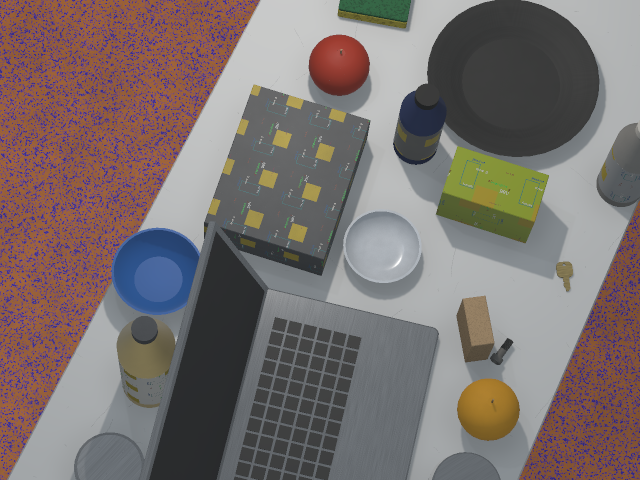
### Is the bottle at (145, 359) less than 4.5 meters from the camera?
Yep

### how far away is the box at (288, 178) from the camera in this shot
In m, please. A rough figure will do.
2.5

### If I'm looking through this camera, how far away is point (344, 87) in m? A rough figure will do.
2.6

